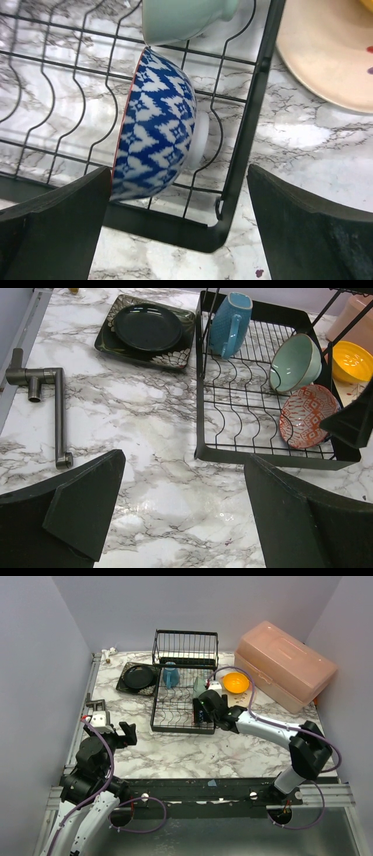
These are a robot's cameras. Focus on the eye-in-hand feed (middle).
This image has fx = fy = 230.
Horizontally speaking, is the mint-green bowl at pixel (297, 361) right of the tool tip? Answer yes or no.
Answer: Yes
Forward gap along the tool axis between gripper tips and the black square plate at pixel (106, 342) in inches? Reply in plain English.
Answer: The black square plate at pixel (106, 342): 14.3 in.
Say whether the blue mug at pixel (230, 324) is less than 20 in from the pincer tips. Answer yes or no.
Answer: Yes
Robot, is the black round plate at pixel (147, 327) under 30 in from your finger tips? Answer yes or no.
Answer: Yes
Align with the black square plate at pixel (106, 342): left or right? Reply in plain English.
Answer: I'm going with left.
